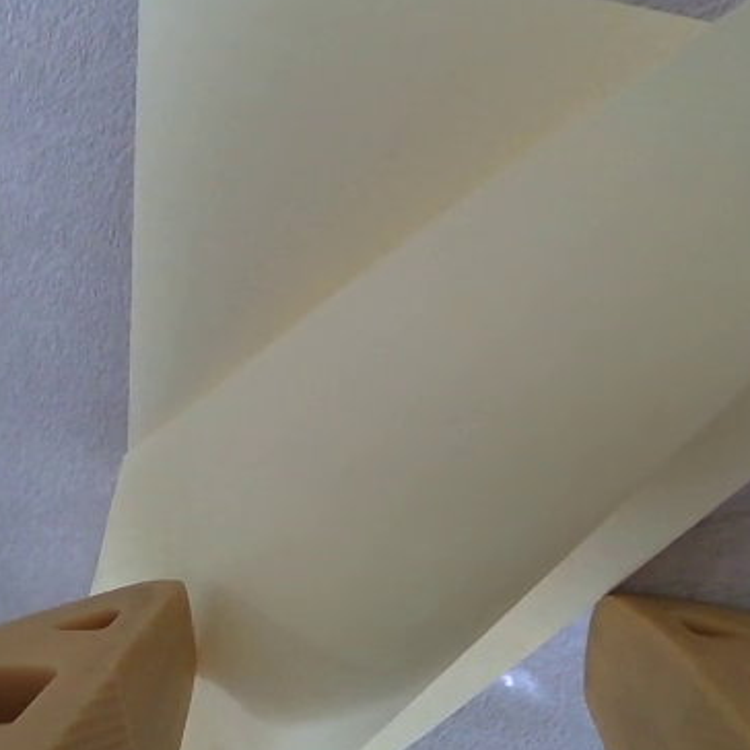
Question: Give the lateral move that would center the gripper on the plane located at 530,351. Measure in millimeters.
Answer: Right: 12 mm.

